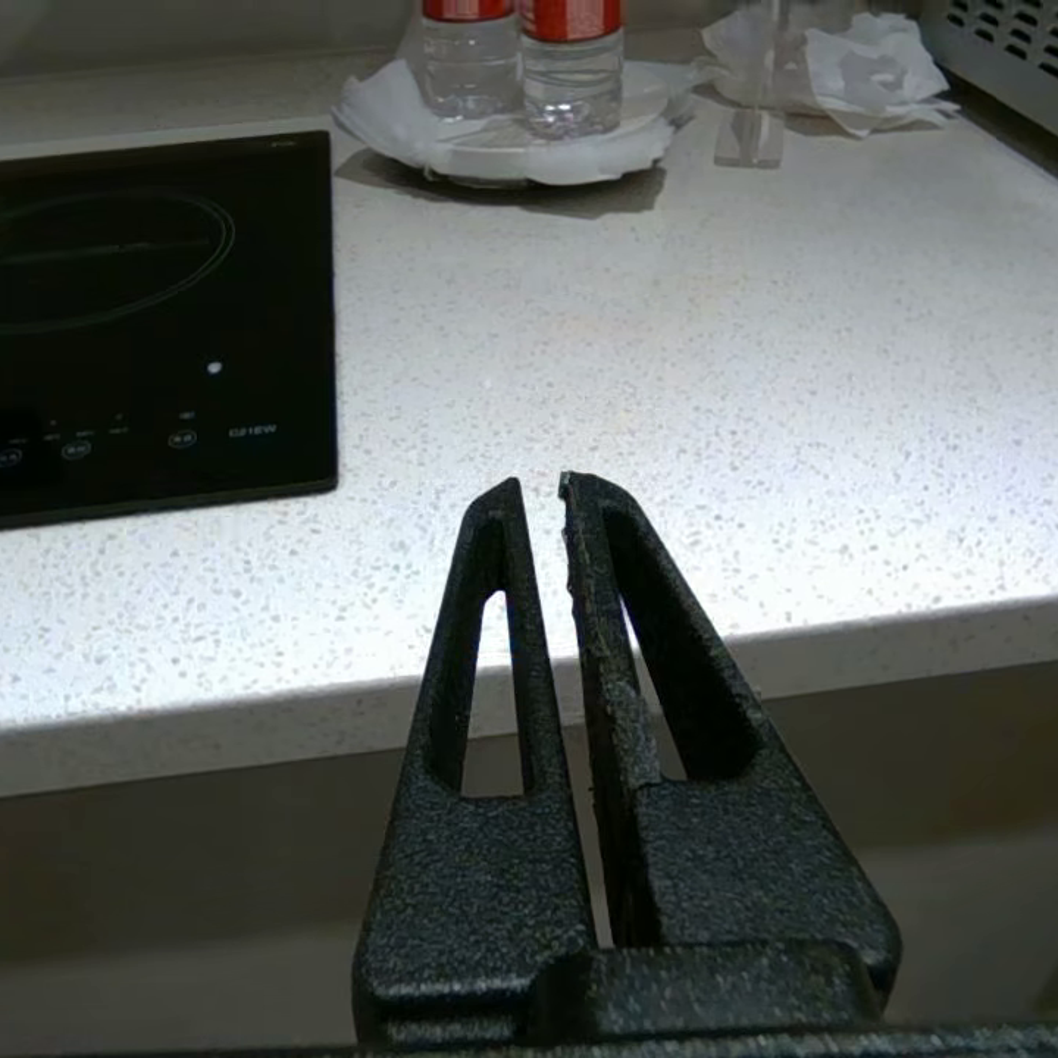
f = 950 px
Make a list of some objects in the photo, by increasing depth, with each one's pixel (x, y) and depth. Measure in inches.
- clear plastic water bottle: [572, 50], 22.2 in
- crumpled white paper: [387, 110], 24.1 in
- clear plastic water bottle: [470, 47], 24.2 in
- crumpled white paper: [877, 72], 26.1 in

